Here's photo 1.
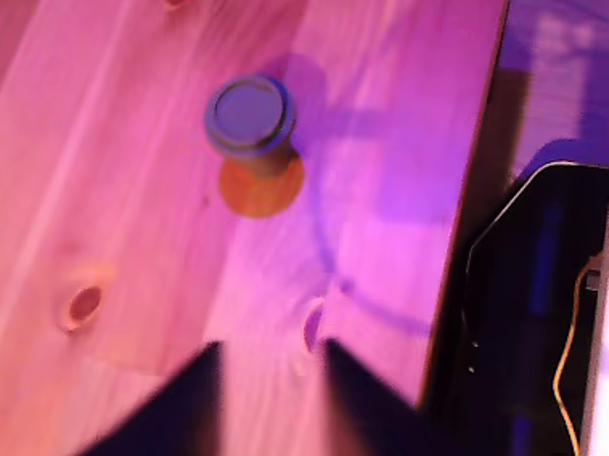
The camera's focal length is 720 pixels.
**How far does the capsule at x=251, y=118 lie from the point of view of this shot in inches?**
Roughly 10.9 inches.

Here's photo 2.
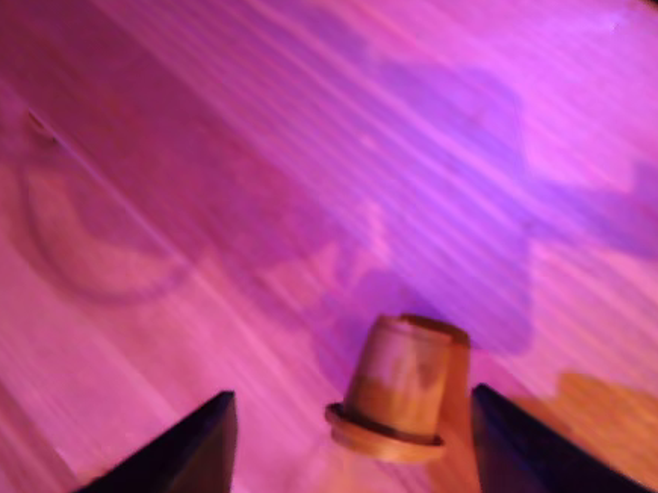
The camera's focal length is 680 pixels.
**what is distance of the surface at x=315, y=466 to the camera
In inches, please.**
Approximately 7.9 inches.

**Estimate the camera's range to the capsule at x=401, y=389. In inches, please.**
Around 6.6 inches.

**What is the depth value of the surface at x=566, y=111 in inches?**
Looks like 6.5 inches.

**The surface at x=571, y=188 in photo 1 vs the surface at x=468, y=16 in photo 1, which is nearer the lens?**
The nearer one is the surface at x=468, y=16 in photo 1.

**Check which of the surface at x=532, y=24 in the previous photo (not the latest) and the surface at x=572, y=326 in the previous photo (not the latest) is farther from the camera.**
The surface at x=532, y=24 in the previous photo (not the latest) is deeper.

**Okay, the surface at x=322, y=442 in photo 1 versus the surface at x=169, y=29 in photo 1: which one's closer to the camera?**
Should be the surface at x=322, y=442 in photo 1.

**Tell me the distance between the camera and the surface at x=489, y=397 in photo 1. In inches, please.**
I'd estimate 32.7 inches.

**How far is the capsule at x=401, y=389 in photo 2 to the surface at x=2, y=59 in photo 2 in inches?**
7.5 inches

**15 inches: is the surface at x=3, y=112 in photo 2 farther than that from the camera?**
No

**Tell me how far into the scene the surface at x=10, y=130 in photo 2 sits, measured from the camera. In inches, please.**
Estimated at 9.9 inches.

